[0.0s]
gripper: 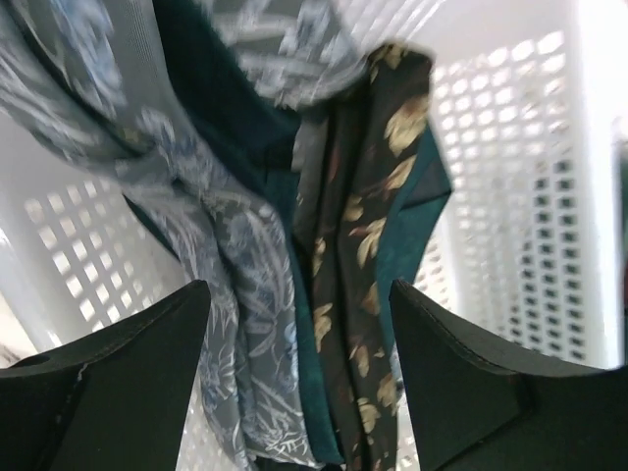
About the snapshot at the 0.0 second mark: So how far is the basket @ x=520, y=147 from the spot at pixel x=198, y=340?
approx. 203 mm

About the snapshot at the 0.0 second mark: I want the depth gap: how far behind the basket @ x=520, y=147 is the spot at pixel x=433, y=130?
approx. 34 mm

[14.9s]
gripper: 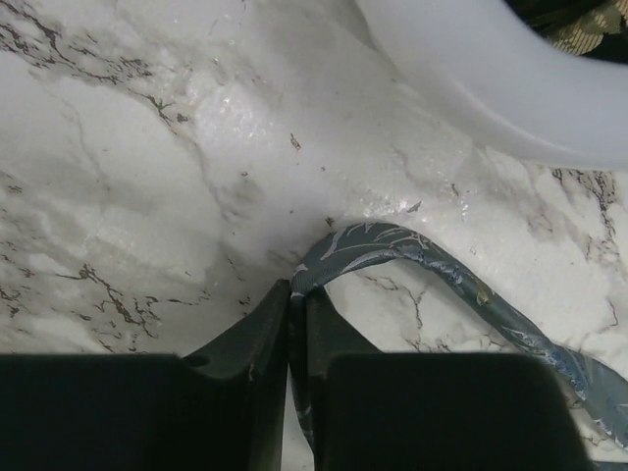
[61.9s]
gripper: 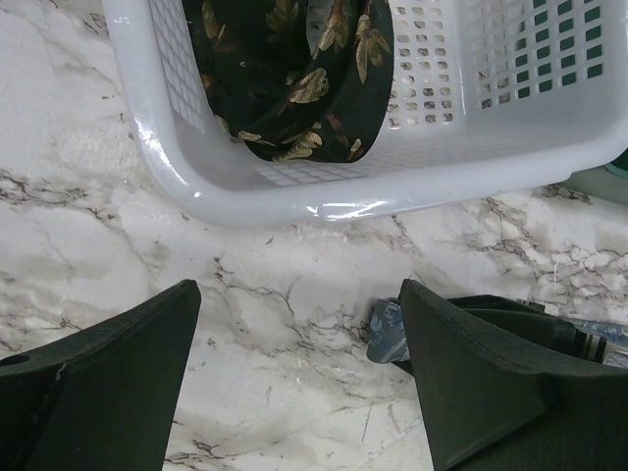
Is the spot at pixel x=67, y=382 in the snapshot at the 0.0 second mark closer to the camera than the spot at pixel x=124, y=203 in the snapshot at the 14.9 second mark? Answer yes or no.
yes

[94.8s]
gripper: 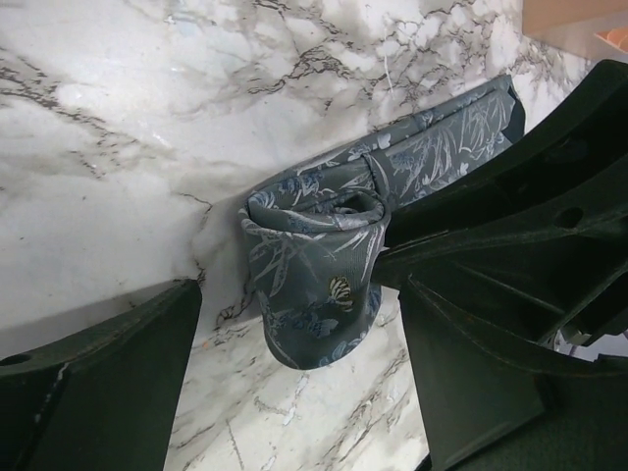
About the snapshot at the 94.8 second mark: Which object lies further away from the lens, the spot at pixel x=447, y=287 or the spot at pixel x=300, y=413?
the spot at pixel x=300, y=413

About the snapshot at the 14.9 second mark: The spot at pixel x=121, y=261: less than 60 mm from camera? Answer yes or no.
no

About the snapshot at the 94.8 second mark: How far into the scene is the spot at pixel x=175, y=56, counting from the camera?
approx. 138 mm

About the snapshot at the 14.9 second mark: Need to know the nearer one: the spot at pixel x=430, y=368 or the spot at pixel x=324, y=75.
the spot at pixel x=430, y=368

